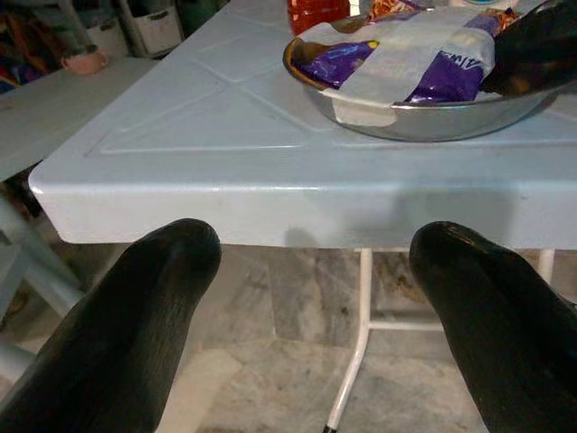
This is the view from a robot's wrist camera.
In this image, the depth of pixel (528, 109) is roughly 19 cm.
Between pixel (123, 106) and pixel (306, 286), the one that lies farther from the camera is pixel (306, 286).
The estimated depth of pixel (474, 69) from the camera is 20 cm.
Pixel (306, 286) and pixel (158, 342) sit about 97 cm from each other.
